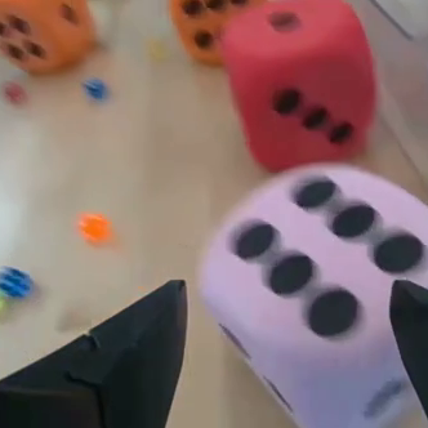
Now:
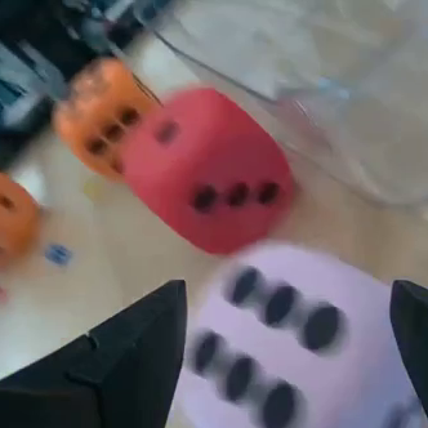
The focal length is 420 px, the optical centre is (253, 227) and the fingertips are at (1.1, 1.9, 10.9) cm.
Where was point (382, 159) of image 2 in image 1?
out of view
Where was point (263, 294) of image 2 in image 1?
[336, 206]
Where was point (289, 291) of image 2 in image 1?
[370, 212]
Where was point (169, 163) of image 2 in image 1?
[277, 49]
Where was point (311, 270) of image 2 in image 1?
[398, 201]
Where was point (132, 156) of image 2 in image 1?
[237, 24]
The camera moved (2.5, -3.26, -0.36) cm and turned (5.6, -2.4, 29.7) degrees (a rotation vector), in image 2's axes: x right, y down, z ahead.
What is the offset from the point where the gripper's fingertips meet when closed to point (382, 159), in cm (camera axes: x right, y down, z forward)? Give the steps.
Same point in image 1: out of view, so can't triangulate
Depth ~ 25.4 cm
Right of the camera = (x - centre x) * depth / focal length = (382 - 253) * 25.4 / 420 = 7.8 cm
Down from the camera = (y - centre y) * depth / focal length = (159 - 227) * 25.4 / 420 = -4.1 cm
From the fingertips = (right, down, depth) - fingertips = (7.8, -4.1, 25.4) - (1.1, 1.9, 10.9) = (6.7, -6.0, 14.5) cm
Would closing now pinch that exact spot? no
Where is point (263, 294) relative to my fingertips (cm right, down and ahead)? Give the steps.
Same point in image 1: (336, 206)
Lens distortion: small
Corrected for the turn = (336, 206) rotated by (-5.6, 2.4, -29.7) degrees = (342, 202)
Disparity in y = 202 - 294 = -92 px
Pixels from centre = 202 - 227 = -25 px
Depth = (focal length * move down - pixels from centre * move ahead) / disparity = (420 * (-3.26) - (-25) * (-0.36)) / (-92) = (-1369.2 - 9) / (-92) = -1378.2 / (-92) = 15.0 cm
Right of the camera = (x - centre x) * depth / focal length = (263 - 253) * 15.0 / 420 = 0.4 cm
Down from the camera = (y - centre y) * depth / focal length = (294 - 227) * 15.0 / 420 = 2.4 cm
From the fingertips = (right, down, depth) - fingertips = (0.4, 2.4, 15.0) - (1.1, 1.9, 10.9) = (-0.7, 0.5, 4.1) cm
Would closing now pinch that exact spot? no
